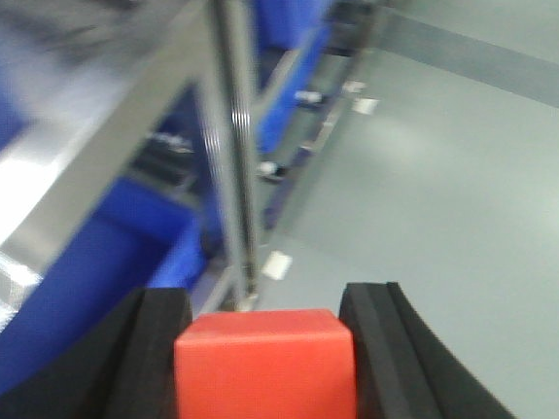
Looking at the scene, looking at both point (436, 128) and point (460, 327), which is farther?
point (436, 128)

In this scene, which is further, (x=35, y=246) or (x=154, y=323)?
(x=35, y=246)

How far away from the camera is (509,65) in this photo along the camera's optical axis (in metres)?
1.58

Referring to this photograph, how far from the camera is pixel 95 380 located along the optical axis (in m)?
0.08

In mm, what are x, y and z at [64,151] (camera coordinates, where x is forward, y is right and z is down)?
(311, -141, -38)

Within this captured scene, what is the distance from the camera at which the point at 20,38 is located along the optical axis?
425mm

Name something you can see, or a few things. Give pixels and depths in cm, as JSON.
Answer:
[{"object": "small plain-red plastic cube", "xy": [266, 377], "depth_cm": 9.7}, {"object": "grey floor", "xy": [452, 178], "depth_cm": 135.5}, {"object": "metal rack", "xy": [237, 158], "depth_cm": 61.2}]

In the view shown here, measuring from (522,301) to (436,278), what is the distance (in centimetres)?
20.1

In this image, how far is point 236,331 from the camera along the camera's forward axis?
0.10 meters

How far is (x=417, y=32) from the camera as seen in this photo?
5.429 feet

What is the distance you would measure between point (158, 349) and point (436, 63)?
1.66m

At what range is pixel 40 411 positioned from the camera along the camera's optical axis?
0.226 ft

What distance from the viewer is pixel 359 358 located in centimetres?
9.8

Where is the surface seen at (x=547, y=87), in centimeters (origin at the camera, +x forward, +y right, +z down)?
(153.7, 84.4, -38.7)

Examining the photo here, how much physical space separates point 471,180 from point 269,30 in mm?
922

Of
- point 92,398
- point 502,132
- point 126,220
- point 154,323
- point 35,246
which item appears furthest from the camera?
point 502,132

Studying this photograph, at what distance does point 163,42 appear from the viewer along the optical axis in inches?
15.08

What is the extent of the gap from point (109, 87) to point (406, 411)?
0.32m
